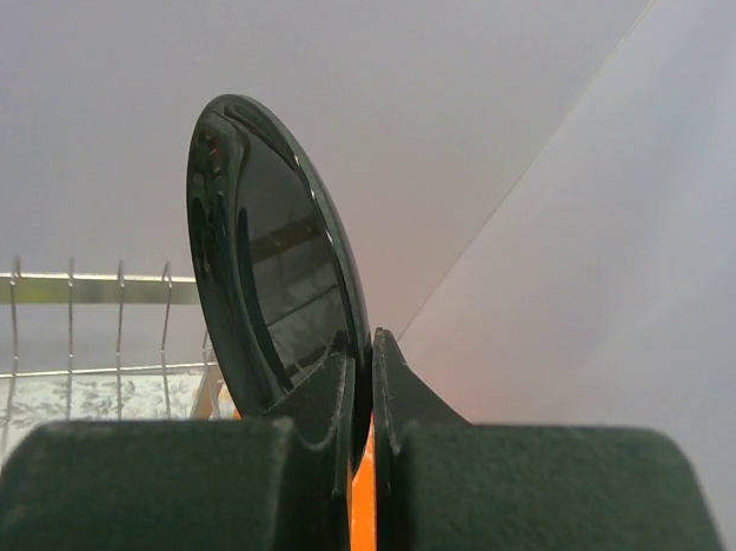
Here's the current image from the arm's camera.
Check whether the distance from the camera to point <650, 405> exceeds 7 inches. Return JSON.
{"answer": true}
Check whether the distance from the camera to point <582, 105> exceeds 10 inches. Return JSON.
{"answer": true}
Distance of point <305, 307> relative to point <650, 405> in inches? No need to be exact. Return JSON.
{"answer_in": 15}
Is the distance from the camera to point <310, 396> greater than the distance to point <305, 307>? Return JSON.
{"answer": false}
